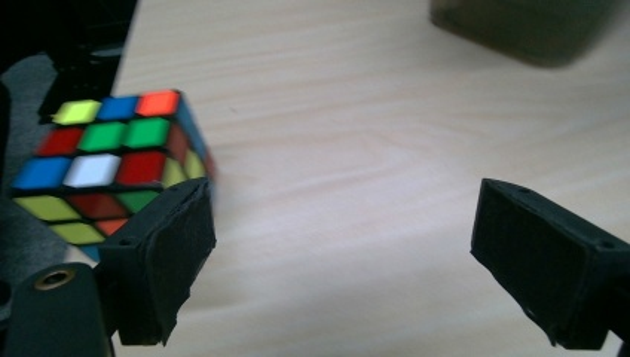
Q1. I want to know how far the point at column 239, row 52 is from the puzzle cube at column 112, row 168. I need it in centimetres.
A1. 18.4 centimetres

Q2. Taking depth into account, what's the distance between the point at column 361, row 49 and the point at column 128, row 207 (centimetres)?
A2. 21.5 centimetres

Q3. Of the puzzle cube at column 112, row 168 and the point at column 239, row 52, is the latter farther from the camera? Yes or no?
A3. Yes

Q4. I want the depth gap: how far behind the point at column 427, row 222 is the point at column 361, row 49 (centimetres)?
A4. 10.2 centimetres

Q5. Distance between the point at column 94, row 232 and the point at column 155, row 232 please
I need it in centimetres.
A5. 9.5 centimetres

